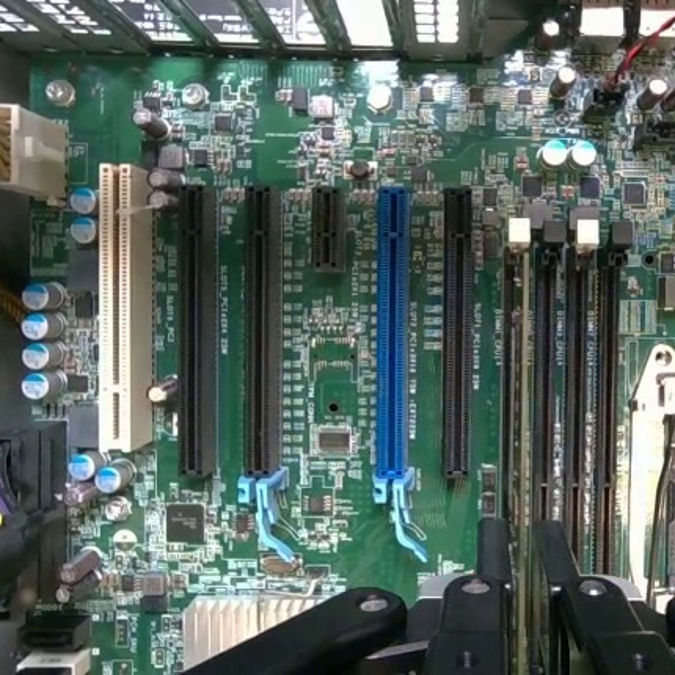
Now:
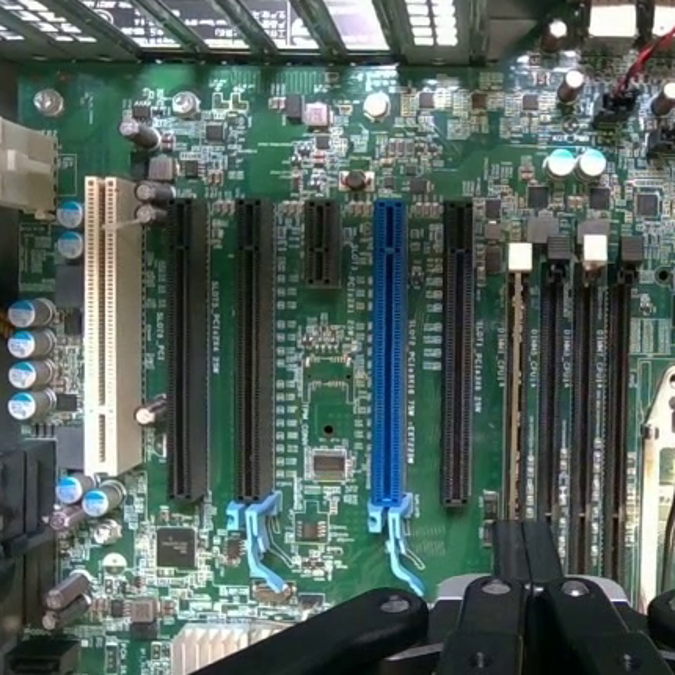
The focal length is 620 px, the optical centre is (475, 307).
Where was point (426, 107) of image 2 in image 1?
[426, 101]
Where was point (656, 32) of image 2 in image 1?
[643, 32]
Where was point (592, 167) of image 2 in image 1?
[583, 157]
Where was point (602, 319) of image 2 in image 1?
[592, 301]
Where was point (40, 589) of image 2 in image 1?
[53, 563]
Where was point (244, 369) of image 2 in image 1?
[253, 350]
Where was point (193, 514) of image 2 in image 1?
[203, 490]
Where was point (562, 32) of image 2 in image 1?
[555, 31]
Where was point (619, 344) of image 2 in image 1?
[609, 324]
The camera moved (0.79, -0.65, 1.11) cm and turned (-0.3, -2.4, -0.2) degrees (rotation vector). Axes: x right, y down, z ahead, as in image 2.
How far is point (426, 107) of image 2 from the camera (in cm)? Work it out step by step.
Match in image 1: (426, 101)
Lens distortion: small
With the camera's turn undone = (426, 101) rotated by (0.3, 2.4, 0.2) degrees = (453, 98)
Parallax in x = 453 - 426 = 27 px
Pixels from centre = 453 - 475 = -22 px
Depth = (focal length * move right - pixels from centre * move ahead) / parallax = (620 * 0.79 - (-22) * 1.11) / 27 = (489.8 - (-24.42)) / 27 = 514.22 / 27 = 19.0 cm
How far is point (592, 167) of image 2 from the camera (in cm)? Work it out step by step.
Match in image 1: (583, 157)
Lens distortion: small
With the camera's turn undone = (583, 157) rotated by (0.3, 2.4, 0.2) degrees = (611, 153)
Parallax in x = 611 - 592 = 19 px
Pixels from centre = 611 - 475 = 136 px
Depth = (focal length * move right - pixels from centre * move ahead) / parallax = (620 * 0.79 - 136 * 1.11) / 19 = (489.8 - 150.96) / 19 = 338.84 / 19 = 17.8 cm
